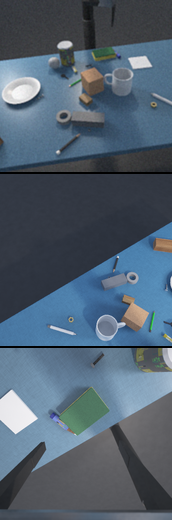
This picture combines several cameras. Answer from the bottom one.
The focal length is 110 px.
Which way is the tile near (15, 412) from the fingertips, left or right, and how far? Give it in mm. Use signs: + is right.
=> -189
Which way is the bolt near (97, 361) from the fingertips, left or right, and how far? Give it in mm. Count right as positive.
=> 27
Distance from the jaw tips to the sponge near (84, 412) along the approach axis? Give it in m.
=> 0.148
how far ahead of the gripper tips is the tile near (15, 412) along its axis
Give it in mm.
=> 168
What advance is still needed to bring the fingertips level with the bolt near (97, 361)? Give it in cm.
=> 15.9
